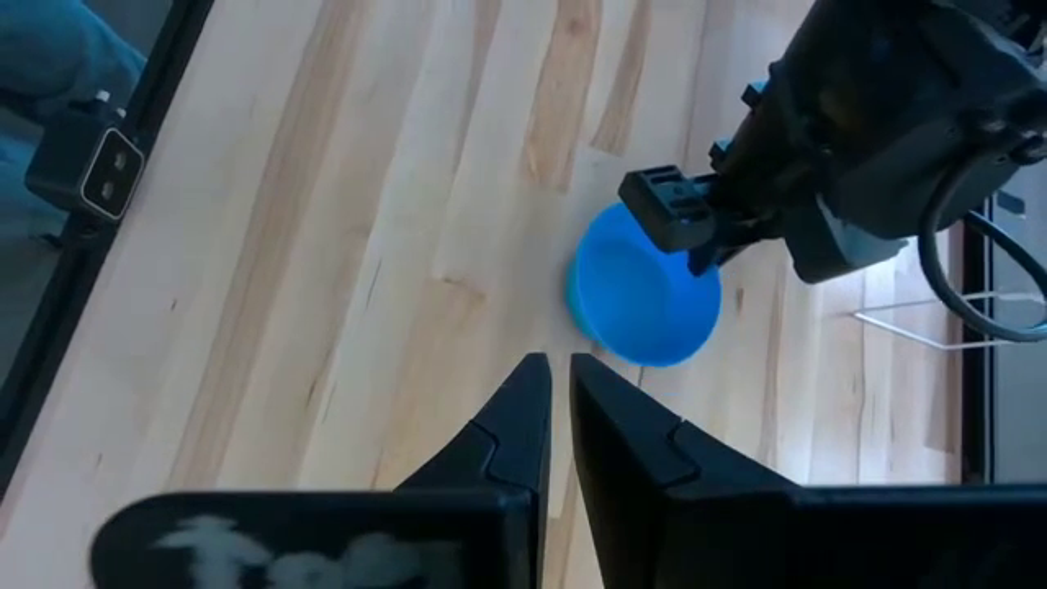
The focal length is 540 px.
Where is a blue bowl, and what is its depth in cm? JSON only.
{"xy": [645, 305], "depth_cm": 42.1}
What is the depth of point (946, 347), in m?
0.52
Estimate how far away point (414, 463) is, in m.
0.35
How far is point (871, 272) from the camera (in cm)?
51.2
